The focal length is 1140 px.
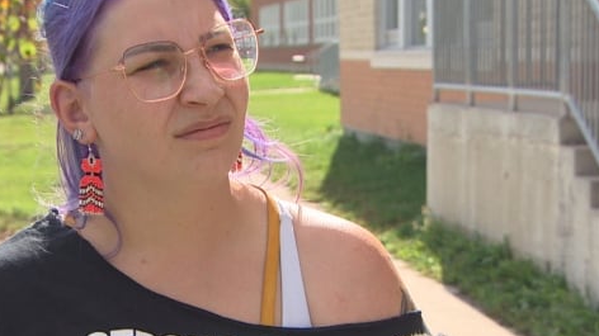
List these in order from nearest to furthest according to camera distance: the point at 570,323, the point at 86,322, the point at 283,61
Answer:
the point at 86,322 → the point at 570,323 → the point at 283,61

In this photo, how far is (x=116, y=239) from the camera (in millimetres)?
1947

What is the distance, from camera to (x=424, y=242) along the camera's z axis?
913cm

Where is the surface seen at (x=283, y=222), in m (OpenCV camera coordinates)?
(-0.03, 0.09, 1.98)

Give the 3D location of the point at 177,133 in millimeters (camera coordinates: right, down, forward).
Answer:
(-197, -55, 1836)

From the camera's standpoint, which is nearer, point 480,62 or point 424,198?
point 480,62

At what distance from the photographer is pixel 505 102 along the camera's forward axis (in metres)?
9.15

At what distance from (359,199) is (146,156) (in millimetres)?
9665

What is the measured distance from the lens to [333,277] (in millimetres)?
1905

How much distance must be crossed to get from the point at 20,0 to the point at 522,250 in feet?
12.3

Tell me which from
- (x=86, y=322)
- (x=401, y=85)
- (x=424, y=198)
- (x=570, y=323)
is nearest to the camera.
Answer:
(x=86, y=322)

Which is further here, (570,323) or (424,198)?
(424,198)

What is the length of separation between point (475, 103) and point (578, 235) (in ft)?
8.34

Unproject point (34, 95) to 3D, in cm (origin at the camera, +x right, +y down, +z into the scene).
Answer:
(-57, -15, 244)

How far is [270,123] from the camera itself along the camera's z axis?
94.5 inches

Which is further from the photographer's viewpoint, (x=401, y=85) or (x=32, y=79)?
(x=401, y=85)

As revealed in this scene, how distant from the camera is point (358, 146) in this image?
607 inches

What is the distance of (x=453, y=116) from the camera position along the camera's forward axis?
30.9 feet

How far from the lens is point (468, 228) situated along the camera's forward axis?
9060 mm

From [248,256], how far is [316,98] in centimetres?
2691

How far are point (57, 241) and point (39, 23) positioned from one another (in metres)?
0.40

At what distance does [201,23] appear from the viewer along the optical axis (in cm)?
186

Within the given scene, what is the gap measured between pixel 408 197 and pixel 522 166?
3338mm
